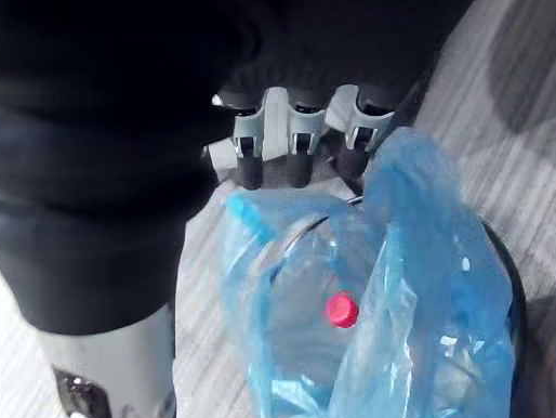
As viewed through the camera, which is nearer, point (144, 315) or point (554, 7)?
point (144, 315)

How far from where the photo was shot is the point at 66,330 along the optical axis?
6.3 cm

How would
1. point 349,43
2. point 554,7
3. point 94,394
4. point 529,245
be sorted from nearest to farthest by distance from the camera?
1. point 349,43
2. point 94,394
3. point 529,245
4. point 554,7

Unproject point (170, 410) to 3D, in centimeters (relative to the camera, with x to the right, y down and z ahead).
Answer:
(-3.8, 7.0, 10.7)

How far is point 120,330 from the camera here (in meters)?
0.094

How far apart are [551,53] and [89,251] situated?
0.704 m

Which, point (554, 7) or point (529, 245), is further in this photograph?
point (554, 7)

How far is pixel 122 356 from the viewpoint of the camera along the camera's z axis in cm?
9.4

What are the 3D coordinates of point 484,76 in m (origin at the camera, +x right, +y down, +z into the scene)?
(0.355, -0.228, 0.593)

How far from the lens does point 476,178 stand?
0.507 metres

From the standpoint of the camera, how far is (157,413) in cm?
10.2

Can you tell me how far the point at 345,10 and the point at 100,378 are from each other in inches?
4.85

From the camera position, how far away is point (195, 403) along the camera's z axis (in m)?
0.628

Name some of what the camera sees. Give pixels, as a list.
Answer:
- red cap (341, 309)

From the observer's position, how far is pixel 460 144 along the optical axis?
21.83 inches

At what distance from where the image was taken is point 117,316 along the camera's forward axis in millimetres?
90
